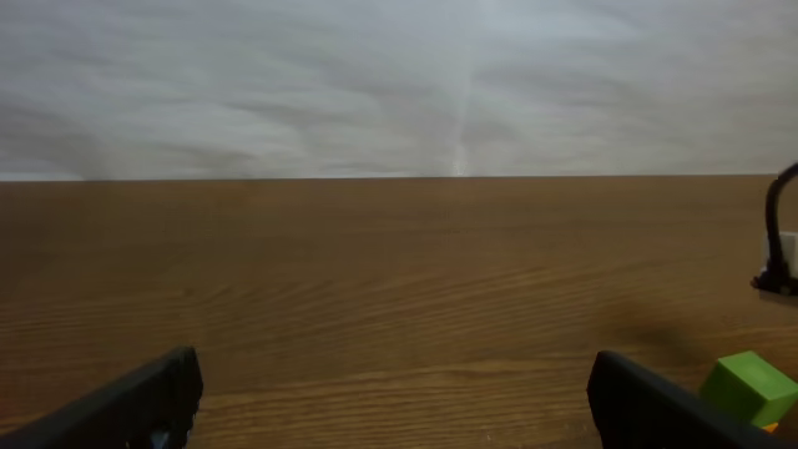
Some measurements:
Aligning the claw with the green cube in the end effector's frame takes 185 mm right and 97 mm down.
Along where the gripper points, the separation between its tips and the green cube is 93 mm.
